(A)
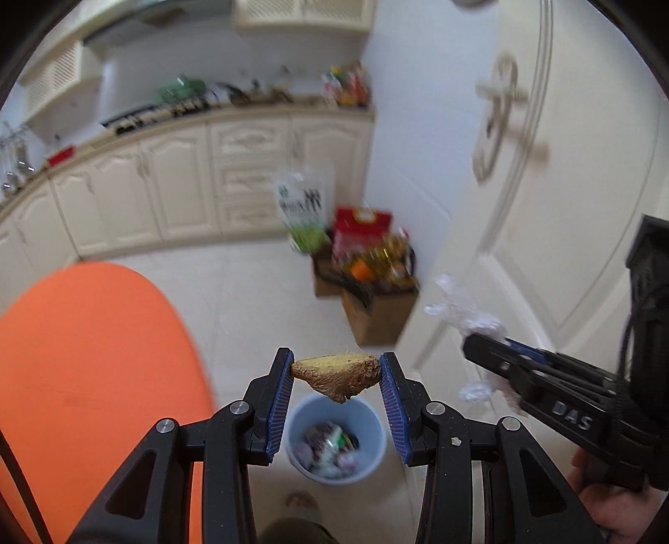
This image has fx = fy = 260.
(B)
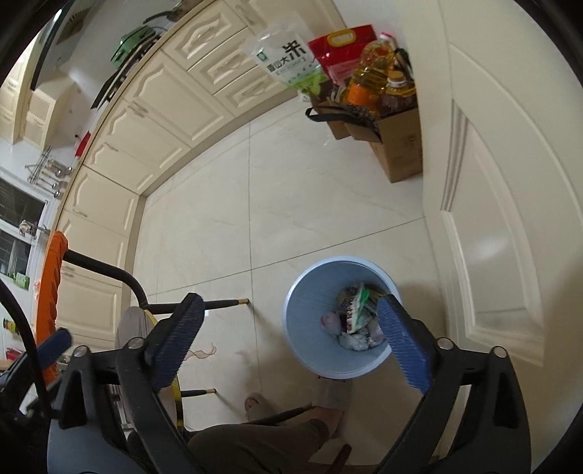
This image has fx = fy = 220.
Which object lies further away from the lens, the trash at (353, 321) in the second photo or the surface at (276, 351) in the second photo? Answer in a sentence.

The surface at (276, 351) in the second photo sits farther back.

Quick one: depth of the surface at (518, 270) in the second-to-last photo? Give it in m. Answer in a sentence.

The depth is 0.356 meters.

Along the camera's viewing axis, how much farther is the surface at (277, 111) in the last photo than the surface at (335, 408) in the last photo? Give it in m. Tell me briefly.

About 0.692 meters further away.

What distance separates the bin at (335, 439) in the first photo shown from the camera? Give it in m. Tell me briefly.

0.717 meters from the camera.

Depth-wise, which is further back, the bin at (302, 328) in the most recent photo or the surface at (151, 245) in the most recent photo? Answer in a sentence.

The surface at (151, 245) in the most recent photo is more distant.

